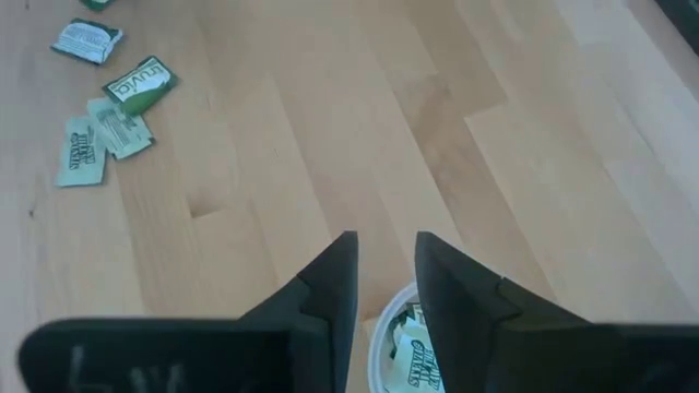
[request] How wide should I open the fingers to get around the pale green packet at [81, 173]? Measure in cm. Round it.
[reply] I'd estimate 3 cm.
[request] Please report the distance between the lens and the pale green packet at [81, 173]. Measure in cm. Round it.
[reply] It's about 27 cm away.
